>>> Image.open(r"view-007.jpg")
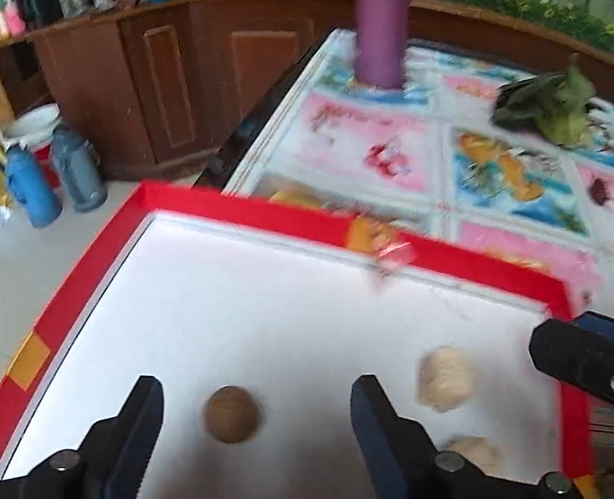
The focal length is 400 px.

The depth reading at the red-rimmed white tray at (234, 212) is 223 millimetres.
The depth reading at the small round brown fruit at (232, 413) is 140 millimetres.
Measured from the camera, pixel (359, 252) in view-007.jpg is 218 millimetres away.
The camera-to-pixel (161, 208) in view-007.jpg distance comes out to 230 millimetres.
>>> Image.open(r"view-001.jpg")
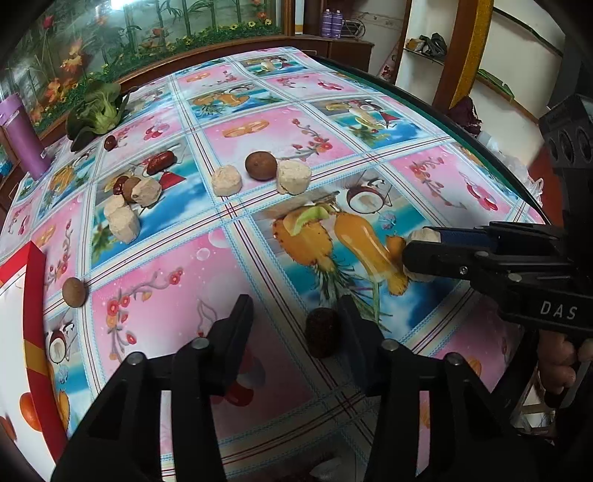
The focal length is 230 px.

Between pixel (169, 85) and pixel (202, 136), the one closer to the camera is pixel (202, 136).
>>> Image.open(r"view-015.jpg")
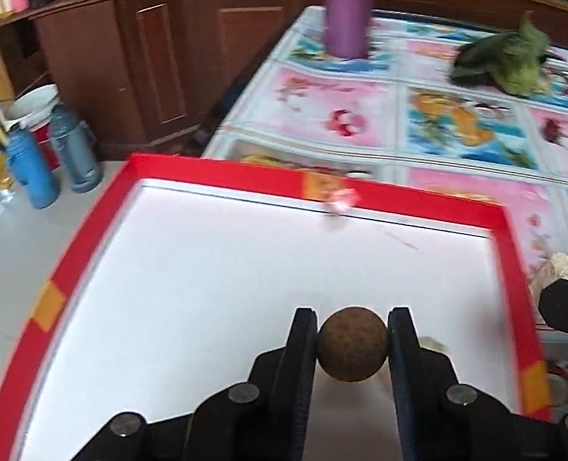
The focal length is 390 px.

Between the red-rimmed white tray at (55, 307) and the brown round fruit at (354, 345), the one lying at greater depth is the red-rimmed white tray.
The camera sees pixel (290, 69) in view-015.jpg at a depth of 418 millimetres.
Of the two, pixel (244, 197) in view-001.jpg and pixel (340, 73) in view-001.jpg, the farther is pixel (340, 73) in view-001.jpg.
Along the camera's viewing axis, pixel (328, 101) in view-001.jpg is 277 millimetres out.
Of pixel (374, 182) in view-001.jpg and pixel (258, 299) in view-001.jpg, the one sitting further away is pixel (374, 182) in view-001.jpg.
